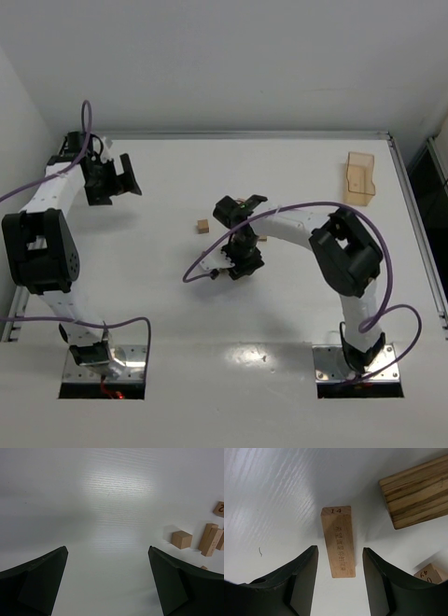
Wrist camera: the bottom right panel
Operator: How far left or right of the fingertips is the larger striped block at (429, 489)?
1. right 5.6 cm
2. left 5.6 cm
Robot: 1
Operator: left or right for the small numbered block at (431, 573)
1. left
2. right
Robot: 2
